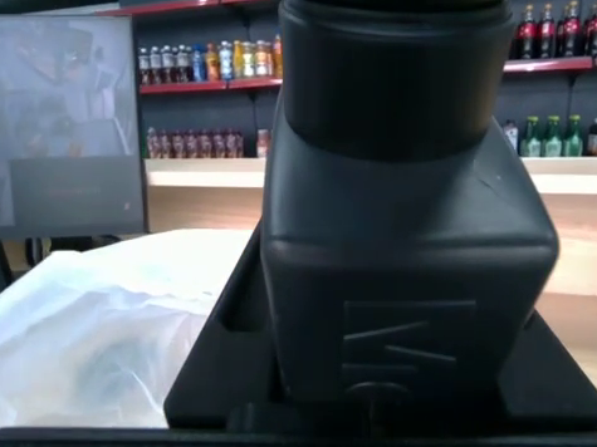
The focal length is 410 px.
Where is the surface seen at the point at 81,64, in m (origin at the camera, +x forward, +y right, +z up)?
(0.526, -0.265, 0.196)

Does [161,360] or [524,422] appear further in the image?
[161,360]

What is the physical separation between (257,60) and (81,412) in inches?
65.98

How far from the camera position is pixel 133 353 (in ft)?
1.25

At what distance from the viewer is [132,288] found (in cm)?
33.1

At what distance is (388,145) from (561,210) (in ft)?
1.68

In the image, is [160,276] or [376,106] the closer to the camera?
[376,106]

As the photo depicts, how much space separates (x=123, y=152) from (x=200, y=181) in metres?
0.10

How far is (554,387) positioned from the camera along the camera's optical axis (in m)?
0.07

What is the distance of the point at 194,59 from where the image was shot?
1788 mm

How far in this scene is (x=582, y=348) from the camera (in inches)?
15.35

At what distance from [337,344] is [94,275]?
0.995 feet

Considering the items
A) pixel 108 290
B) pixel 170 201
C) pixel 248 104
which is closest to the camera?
pixel 108 290

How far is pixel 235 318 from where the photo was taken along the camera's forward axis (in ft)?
0.27

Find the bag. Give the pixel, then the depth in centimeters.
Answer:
(81,327), 34.4 centimeters

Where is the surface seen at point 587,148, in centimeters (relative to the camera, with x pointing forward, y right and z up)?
(150.9, 113.0, 29.3)

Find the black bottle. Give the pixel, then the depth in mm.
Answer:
[402, 214], 53 mm

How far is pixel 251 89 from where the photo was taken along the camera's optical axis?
1.93 m

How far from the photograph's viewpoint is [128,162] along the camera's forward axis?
0.53 m
